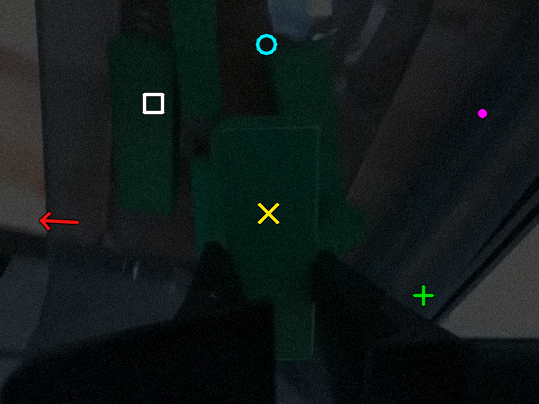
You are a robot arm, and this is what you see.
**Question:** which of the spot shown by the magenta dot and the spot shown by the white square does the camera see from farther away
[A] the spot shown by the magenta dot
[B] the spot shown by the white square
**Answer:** A

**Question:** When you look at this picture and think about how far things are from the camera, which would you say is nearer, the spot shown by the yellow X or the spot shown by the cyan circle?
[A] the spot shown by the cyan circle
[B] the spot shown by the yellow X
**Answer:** B

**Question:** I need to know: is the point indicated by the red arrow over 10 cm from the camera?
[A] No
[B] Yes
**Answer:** B

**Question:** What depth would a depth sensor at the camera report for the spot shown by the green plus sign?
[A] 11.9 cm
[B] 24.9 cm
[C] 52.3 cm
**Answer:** B

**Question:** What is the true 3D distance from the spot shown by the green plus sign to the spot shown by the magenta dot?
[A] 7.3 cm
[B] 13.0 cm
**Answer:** B

